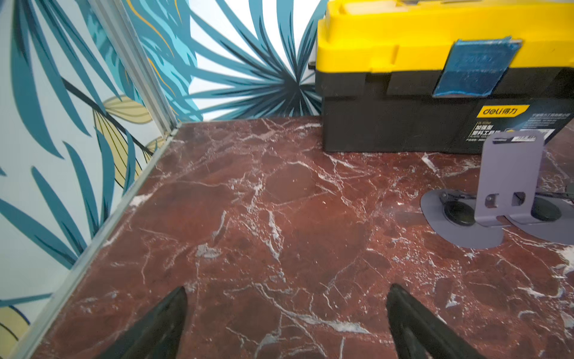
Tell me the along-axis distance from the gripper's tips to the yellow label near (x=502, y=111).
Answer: about 21.6 cm
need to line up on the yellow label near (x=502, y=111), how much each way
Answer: right by 29.0 cm, up by 4.2 cm
